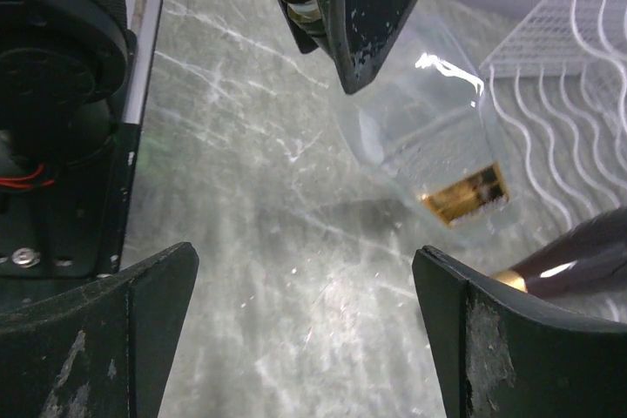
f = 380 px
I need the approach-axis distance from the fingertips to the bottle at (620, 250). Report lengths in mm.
92 mm more.

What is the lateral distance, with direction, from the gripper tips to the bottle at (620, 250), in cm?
Should be 25.6 cm right.

